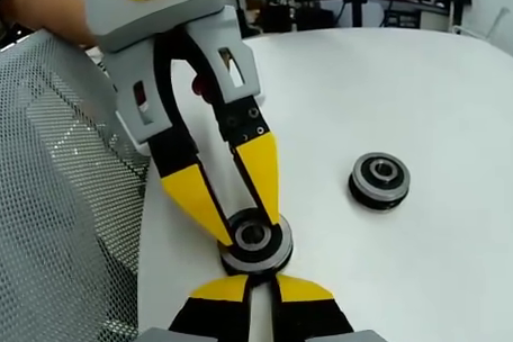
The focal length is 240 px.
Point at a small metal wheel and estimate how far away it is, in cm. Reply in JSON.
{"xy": [262, 248], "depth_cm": 11.7}
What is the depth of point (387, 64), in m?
0.324
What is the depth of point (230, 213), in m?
0.160
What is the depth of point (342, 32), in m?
0.495
